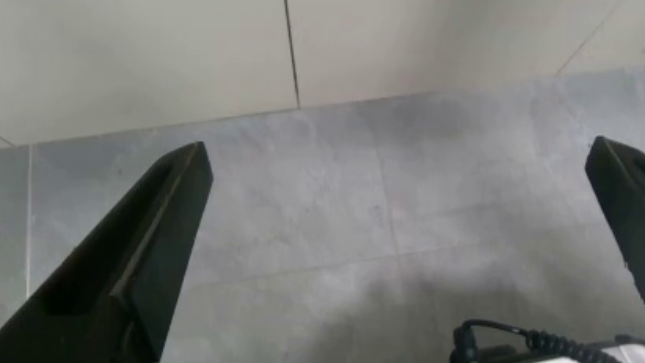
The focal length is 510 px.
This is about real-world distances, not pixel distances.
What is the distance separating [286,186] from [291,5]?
1.210 ft

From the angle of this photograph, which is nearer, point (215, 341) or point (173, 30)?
point (173, 30)

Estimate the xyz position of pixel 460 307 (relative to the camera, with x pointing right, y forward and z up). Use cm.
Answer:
(21.6, 79.7, -19.7)

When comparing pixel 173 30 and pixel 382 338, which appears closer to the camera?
pixel 173 30

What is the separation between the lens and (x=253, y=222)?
0.836 metres

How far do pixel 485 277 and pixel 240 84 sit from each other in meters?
0.478

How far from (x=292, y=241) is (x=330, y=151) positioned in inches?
6.40

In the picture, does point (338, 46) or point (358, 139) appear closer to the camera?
point (338, 46)

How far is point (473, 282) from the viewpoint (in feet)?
2.649

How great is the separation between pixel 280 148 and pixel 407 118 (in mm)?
225

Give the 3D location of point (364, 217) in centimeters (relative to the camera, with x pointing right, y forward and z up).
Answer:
(6.9, 84.0, -5.9)

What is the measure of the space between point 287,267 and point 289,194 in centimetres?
12.0

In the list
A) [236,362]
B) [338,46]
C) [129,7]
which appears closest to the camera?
[129,7]

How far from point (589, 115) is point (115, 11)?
2.558 ft

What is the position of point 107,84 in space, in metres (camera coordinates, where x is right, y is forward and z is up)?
(-0.256, 0.637, 0.116)

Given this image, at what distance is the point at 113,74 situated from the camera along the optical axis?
24.40 inches

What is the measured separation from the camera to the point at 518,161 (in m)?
0.867

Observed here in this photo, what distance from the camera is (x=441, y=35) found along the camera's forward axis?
0.639 m

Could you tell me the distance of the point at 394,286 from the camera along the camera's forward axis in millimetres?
807

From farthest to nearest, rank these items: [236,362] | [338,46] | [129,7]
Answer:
1. [236,362]
2. [338,46]
3. [129,7]

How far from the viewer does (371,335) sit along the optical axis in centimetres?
78.5

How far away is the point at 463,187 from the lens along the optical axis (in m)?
0.853

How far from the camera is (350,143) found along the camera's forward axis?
34.44 inches
